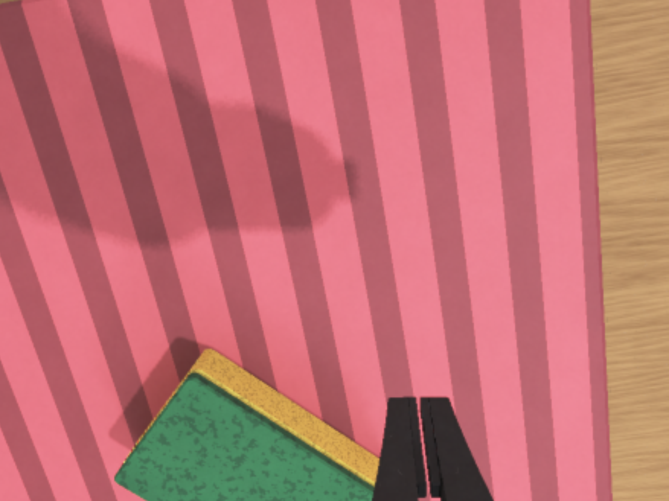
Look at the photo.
Input: If you stretched a string from pixel (372, 264) straight to the sponge at pixel (253, 472), how long would it be?
1: 10.4 centimetres 2: 6.1 centimetres
Output: 1
Input: depth from camera for the sponge at pixel (253, 472)
1: 104.7 centimetres 2: 26.8 centimetres 3: 53.0 centimetres
Output: 2
Input: Estimate the distance that separates pixel (590, 302) and pixel (372, 252).
1: 9.7 centimetres 2: 5.7 centimetres
Output: 1
Input: For this image, determine the depth of pixel (590, 302).
1: 26.2 centimetres 2: 13.9 centimetres
Output: 1
Input: Quick one: depth of pixel (204, 69)?
1: 24.9 centimetres 2: 11.7 centimetres 3: 5.5 centimetres
Output: 1
Input: i need the depth for pixel (372, 264)
1: 42.6 centimetres 2: 108.8 centimetres 3: 68.1 centimetres 4: 26.6 centimetres
Output: 4
